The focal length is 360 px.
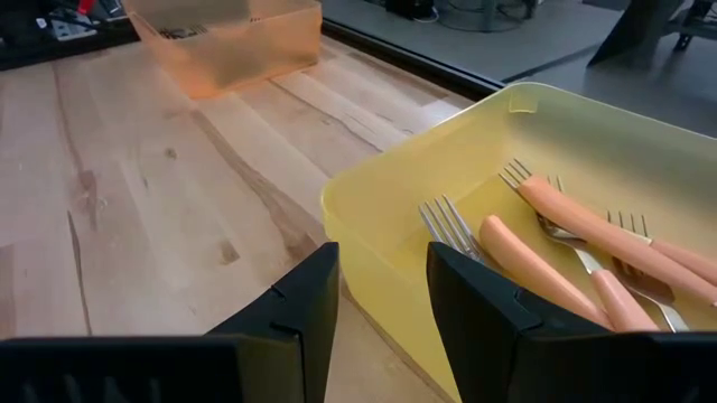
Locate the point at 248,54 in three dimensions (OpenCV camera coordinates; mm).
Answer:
(-122, -162, 404)

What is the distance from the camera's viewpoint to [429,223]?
239 mm

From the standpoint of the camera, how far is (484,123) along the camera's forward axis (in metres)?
0.239

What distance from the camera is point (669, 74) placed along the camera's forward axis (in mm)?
2334

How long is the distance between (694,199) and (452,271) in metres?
0.210

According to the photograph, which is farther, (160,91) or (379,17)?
(379,17)

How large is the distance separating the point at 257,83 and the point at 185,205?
0.703 feet

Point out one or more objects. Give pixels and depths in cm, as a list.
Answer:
- yellow tray (370, 202): 19.8 cm

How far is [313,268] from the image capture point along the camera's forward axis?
8.6 cm

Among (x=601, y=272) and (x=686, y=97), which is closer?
(x=601, y=272)

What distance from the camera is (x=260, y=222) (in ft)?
0.835

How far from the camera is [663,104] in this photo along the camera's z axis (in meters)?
2.072

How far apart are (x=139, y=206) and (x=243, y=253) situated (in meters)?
0.104

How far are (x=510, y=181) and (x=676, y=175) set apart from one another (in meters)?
0.092

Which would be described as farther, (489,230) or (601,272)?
(489,230)

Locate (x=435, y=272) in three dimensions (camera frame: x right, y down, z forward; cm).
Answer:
(2.1, 1.9, 9.7)

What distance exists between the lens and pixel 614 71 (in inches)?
95.48

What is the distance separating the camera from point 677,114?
1983 mm
